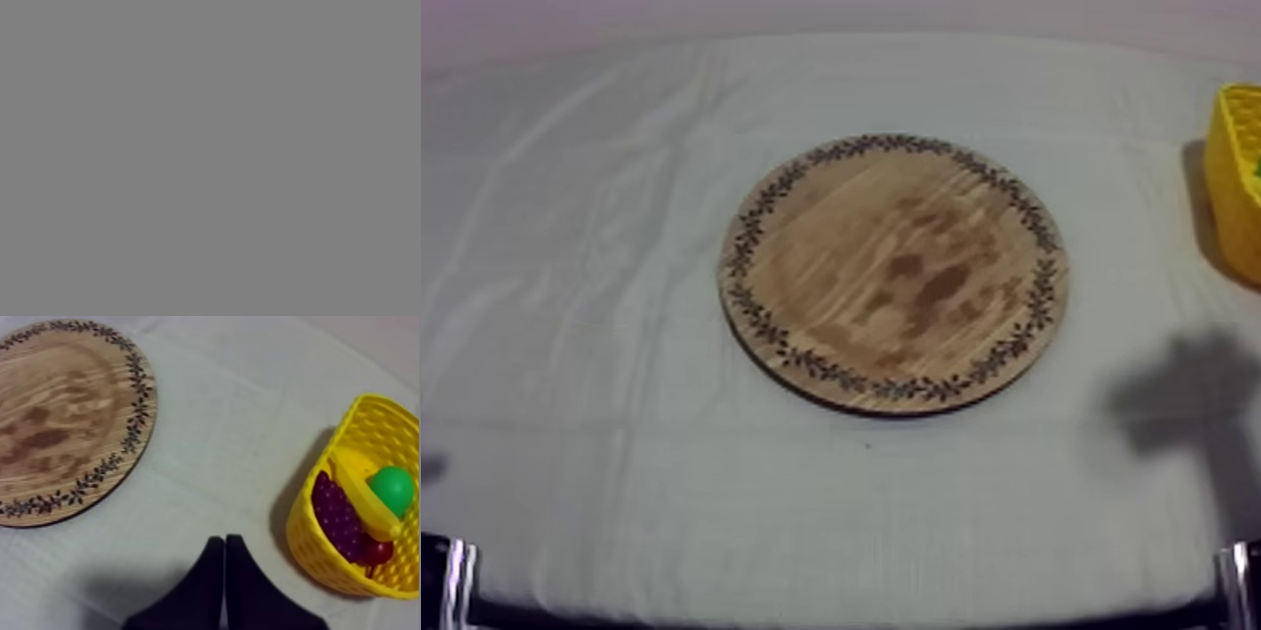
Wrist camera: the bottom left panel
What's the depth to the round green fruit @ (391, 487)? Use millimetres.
347
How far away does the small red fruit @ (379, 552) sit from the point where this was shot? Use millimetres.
326
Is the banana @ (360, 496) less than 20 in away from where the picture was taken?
Yep.
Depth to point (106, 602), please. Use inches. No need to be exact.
12
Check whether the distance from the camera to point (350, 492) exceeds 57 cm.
Nope.
